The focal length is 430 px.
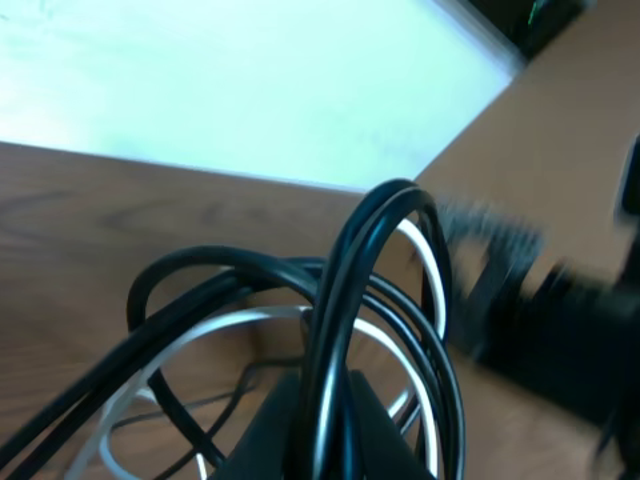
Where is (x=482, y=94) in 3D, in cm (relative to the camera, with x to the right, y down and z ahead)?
(31.8, -28.7, 84.5)

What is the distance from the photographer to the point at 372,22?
1.857 ft

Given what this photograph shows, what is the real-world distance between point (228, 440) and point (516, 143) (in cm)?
74.9

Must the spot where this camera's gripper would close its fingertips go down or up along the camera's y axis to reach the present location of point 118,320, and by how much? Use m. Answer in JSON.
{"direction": "down", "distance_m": 0.043}

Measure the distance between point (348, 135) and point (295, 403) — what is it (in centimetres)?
70.1

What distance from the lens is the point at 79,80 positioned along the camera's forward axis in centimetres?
44.2

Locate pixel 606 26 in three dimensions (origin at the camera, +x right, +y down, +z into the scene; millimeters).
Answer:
(495, -371, 739)

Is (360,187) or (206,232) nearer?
(206,232)

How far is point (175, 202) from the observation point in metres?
0.567

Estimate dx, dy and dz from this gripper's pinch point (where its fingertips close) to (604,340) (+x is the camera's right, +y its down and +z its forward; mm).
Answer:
(110, 5, 69)

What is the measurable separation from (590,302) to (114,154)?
21.03 inches

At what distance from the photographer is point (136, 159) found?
566 millimetres

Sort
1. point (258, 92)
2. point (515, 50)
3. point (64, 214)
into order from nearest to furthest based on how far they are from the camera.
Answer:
point (64, 214), point (258, 92), point (515, 50)

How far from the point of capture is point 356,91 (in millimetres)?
663

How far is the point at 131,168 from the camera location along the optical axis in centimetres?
55.4

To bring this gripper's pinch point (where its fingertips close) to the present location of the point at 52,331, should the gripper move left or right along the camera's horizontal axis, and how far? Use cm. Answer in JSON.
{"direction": "left", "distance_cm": 23.0}

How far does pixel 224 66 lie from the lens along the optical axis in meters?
0.512

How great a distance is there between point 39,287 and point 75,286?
0.030 m

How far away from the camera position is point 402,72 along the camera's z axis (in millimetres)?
680

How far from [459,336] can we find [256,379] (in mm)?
337

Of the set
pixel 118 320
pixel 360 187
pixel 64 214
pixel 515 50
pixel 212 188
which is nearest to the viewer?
pixel 118 320

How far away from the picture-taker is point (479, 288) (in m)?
0.182

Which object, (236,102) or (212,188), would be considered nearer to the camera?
(236,102)

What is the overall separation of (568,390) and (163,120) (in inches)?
20.20

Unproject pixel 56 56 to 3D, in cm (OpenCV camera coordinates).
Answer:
(-25.2, -17.5, 41.2)

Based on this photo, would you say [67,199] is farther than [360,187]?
No

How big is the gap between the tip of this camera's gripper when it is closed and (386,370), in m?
0.546
